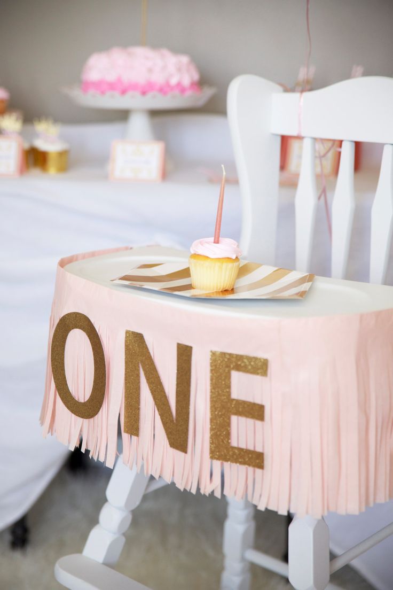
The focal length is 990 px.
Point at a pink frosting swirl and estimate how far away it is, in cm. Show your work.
Pixel: (216, 248)
Edge pixels: (191, 246), (241, 250)
Size in the image = √((241 - 191)² + (250 - 246)²) = 50 px
Real size ≈ 6.0 cm
Depth = focal length · real size / size in the image = 990 · 6.0 / 50 = 118.8 cm
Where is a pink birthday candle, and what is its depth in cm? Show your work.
Pixel: (220, 209)
Edge pixels: (216, 243), (222, 164)
Size in the image = √((222 - 216)² + (243 - 164)²) = 79 px
Real size ≈ 9.5 cm
Depth = focal length · real size / size in the image = 990 · 9.5 / 79 = 119.1 cm
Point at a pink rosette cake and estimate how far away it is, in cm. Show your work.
Pixel: (140, 71)
Edge pixels: (81, 71), (198, 72)
Size in the image = √((198 - 81)² + (72 - 71)²) = 117 px
Real size ≈ 23.6 cm
Depth = focal length · real size / size in the image = 990 · 23.6 / 117 = 199.7 cm
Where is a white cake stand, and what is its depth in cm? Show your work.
Pixel: (140, 106)
Edge pixels: (63, 91), (202, 106)
Size in the image = √((202 - 63)² + (106 - 91)²) = 140 px
Real size ≈ 28.7 cm
Depth = focal length · real size / size in the image = 990 · 28.7 / 140 = 202.9 cm
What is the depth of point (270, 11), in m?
2.219
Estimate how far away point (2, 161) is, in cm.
192.6
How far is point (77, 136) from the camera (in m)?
2.399
